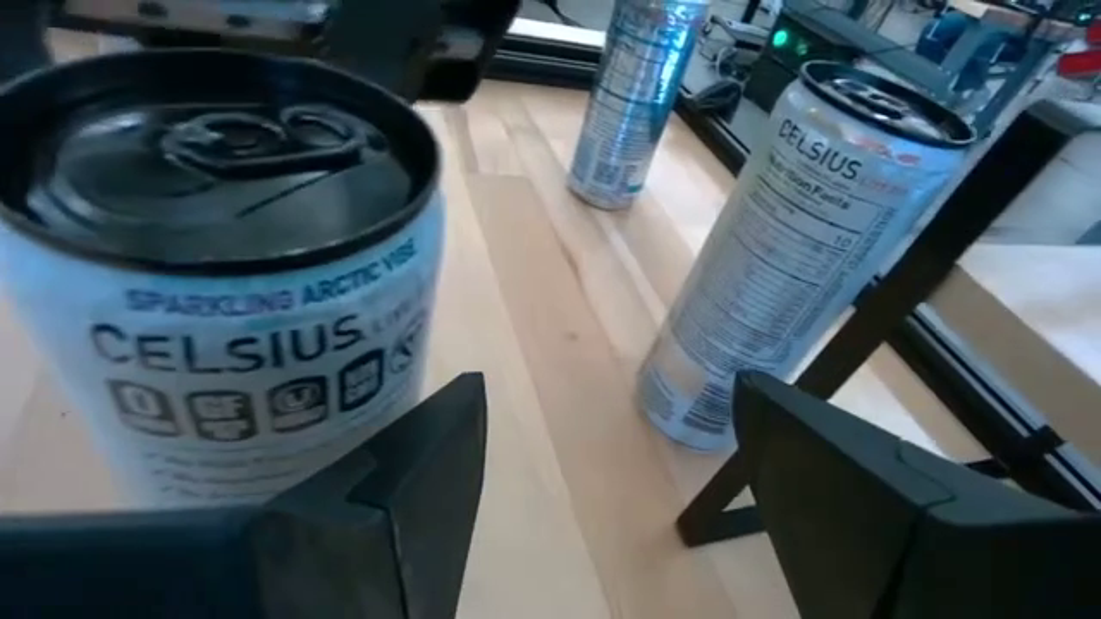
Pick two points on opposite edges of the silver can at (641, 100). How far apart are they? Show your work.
Physical span ≈ 5.1 cm
Opposite edges: (594, 87), (672, 109)
Apparent span = √((672 − 594)² + (109 − 87)²) = 81 px
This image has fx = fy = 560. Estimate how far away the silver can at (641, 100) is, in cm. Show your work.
Depth = focal length × physical span ÷ apparent span = 560 × 5.1 ÷ 81 = 35.3 cm
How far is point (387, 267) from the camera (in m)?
0.077
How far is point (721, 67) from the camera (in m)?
3.433
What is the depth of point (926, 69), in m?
2.740
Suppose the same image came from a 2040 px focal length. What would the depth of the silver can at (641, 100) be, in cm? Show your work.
Depth = focal length × physical span ÷ apparent span = 2040 × 5.1 ÷ 81 = 128.4 cm
